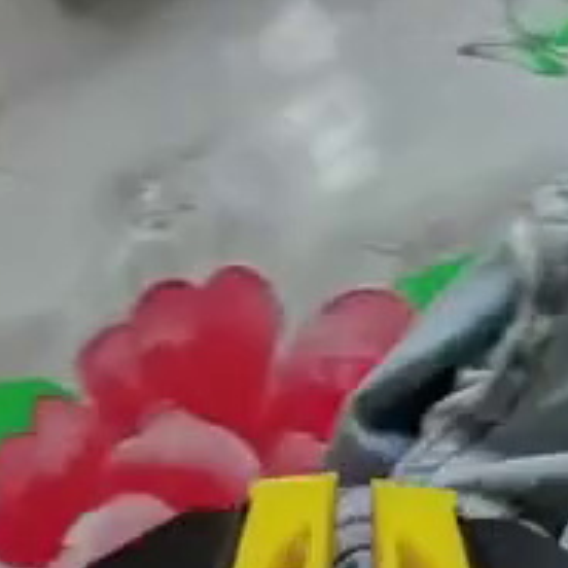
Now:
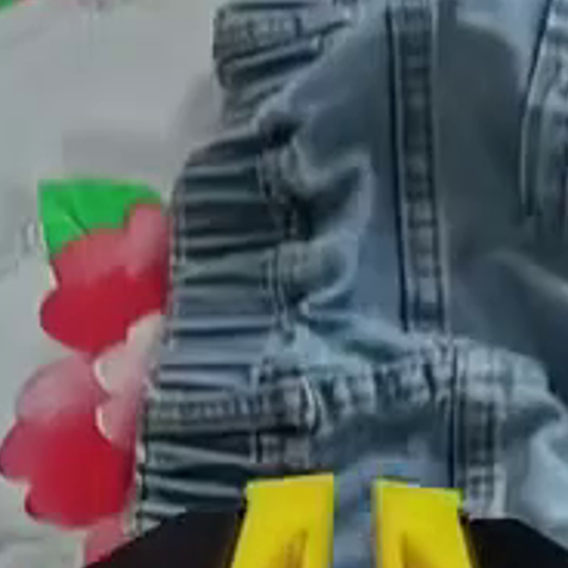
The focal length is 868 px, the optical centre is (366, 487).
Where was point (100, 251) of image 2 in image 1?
[20, 457]
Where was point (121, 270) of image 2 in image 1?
[45, 471]
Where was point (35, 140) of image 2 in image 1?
out of view
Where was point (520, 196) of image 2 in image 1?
moved
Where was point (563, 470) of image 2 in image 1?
out of view
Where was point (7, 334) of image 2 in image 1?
out of view
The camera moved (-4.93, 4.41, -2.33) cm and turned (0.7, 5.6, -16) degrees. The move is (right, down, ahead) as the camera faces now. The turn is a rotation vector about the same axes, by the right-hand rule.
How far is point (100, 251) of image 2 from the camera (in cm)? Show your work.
Same point in image 1: (20, 457)
Lens distortion: too large to triangulate
Estimated depth ≈ 32.4 cm
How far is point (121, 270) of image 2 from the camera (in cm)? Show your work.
Same point in image 1: (45, 471)
Lens distortion: too large to triangulate
Estimated depth ≈ 32.0 cm
